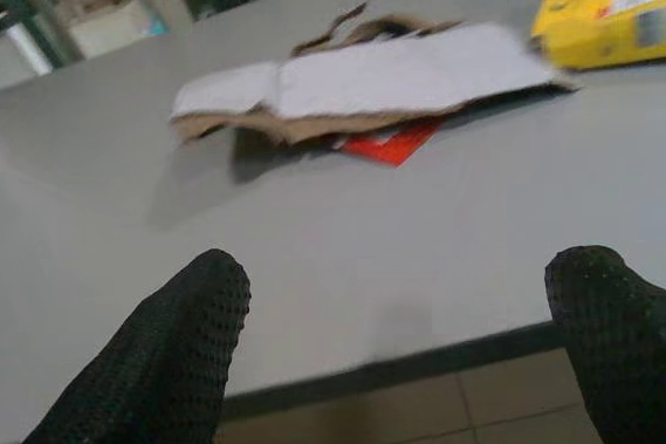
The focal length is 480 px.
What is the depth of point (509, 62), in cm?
28.6
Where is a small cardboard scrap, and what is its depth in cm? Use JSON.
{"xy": [365, 87], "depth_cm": 29.4}
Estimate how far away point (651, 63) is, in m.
0.251
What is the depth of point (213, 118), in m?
0.276
